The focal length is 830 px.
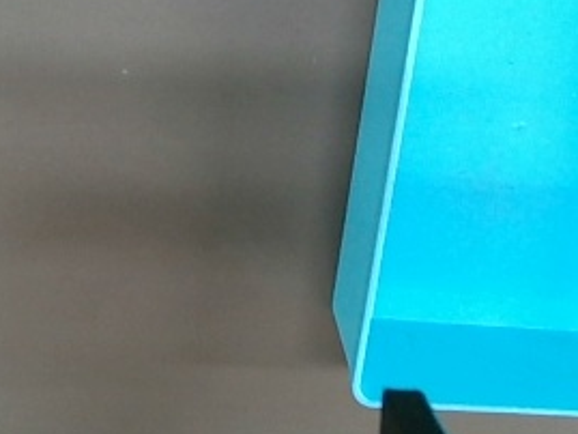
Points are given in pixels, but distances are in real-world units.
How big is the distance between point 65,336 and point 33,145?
14.1 cm

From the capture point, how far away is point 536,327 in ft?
2.106

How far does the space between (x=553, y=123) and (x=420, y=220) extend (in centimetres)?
11.3

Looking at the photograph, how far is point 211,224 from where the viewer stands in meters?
0.577

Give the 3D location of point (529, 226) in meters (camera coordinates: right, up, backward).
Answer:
(0.169, -0.005, -0.614)

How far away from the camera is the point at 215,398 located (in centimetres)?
62.3

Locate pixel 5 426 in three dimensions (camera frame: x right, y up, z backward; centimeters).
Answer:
(-20.5, -15.0, -60.3)

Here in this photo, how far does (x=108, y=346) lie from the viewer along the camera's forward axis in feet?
1.953

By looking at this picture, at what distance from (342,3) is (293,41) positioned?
0.134ft

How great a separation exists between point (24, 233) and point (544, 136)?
0.363 m

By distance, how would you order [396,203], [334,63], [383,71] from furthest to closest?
1. [396,203]
2. [334,63]
3. [383,71]

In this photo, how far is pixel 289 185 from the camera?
0.576 m

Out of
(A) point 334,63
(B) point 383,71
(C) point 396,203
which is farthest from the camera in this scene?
(C) point 396,203

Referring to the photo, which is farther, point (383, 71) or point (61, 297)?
point (61, 297)

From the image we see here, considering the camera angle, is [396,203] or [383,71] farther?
[396,203]

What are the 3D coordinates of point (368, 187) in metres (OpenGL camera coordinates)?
(0.049, 0.019, -0.530)

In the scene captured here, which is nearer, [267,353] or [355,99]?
[355,99]

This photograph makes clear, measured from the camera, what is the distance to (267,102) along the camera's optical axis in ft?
1.817

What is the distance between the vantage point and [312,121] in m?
0.563

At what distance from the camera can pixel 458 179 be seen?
1.946 feet

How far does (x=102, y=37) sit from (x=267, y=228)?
17.4cm

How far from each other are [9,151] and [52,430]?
0.211 metres

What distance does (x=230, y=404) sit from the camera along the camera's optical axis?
2.055ft
